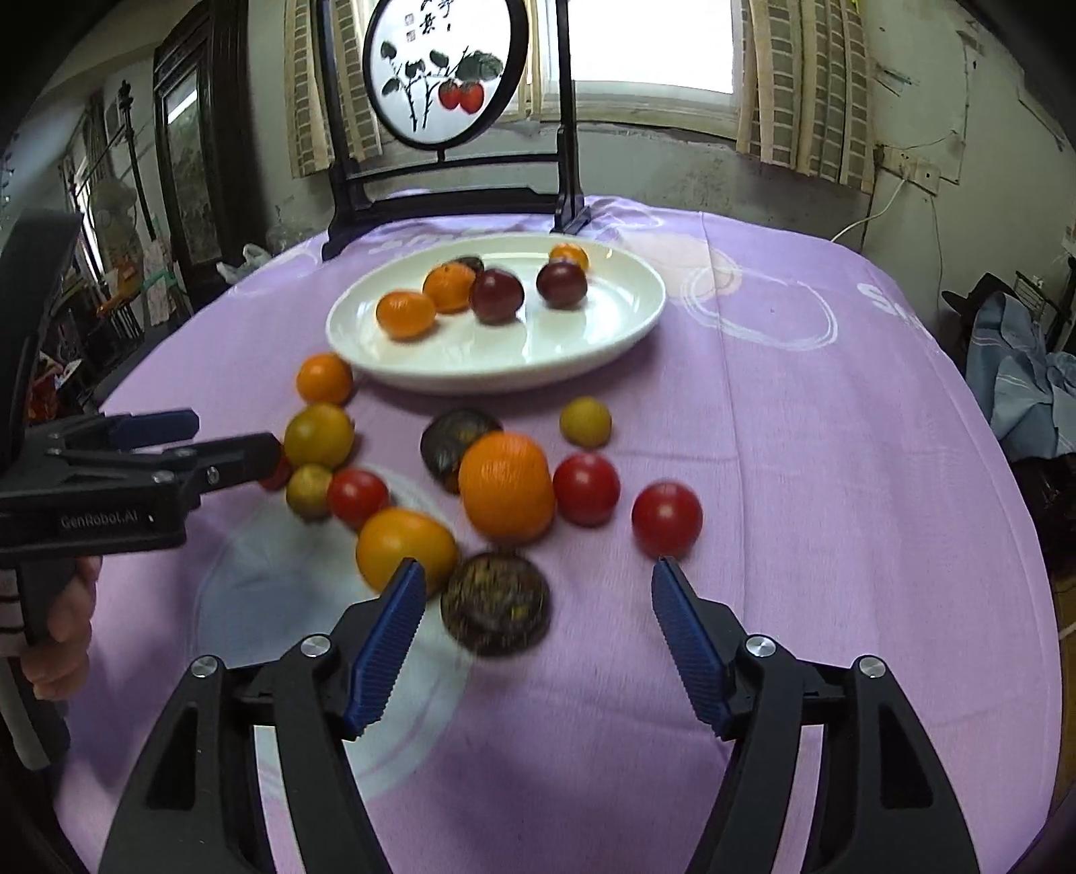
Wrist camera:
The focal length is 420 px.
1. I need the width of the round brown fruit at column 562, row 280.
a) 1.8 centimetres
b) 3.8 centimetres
b) 3.8 centimetres
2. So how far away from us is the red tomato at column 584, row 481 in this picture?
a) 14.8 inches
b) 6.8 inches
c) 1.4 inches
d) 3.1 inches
b) 6.8 inches
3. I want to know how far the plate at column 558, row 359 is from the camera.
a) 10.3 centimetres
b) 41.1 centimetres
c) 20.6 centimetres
c) 20.6 centimetres
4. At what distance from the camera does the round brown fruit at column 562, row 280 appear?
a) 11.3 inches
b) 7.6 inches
a) 11.3 inches
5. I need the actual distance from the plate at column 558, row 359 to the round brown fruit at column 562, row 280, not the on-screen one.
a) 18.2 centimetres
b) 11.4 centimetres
b) 11.4 centimetres
